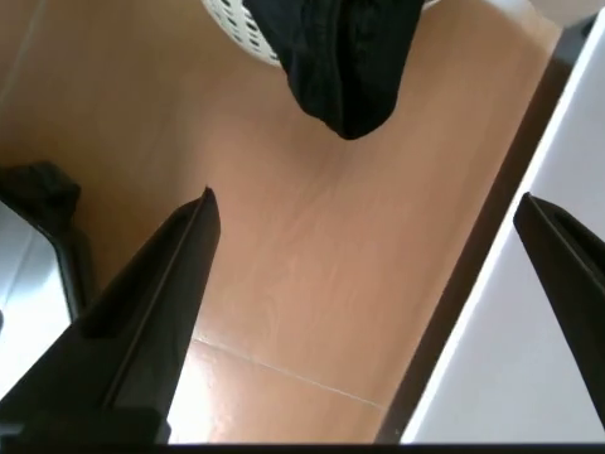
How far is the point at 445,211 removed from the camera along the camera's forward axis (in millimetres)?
756

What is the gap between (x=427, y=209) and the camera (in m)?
0.754

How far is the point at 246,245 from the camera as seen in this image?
742 mm

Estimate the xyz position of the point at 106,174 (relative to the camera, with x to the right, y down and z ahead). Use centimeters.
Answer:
(-32.2, -8.7, 71.9)

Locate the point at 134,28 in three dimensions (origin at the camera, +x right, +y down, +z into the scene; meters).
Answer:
(-0.272, -0.325, 0.701)

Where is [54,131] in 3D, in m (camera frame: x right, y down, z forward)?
(-0.399, -0.155, 0.709)

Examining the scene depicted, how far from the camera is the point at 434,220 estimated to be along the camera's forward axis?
75.6 centimetres

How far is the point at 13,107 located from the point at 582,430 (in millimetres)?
901

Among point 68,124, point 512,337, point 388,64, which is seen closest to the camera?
point 388,64

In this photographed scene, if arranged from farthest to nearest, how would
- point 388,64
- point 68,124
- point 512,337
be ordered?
point 68,124, point 512,337, point 388,64

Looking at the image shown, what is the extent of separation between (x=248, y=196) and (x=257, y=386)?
347 millimetres

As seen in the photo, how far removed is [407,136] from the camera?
0.741 metres

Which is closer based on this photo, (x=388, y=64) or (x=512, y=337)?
(x=388, y=64)

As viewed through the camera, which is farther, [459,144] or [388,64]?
[459,144]

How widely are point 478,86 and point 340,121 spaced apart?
448 millimetres

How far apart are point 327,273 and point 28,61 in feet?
1.955

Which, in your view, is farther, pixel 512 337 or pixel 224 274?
pixel 224 274

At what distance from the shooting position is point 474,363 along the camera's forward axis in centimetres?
60.8

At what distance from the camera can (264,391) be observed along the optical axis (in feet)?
2.517

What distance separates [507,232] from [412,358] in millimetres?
296

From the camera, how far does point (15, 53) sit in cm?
69.6

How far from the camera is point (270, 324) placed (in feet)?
2.483

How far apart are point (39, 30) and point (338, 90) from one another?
1.860 feet
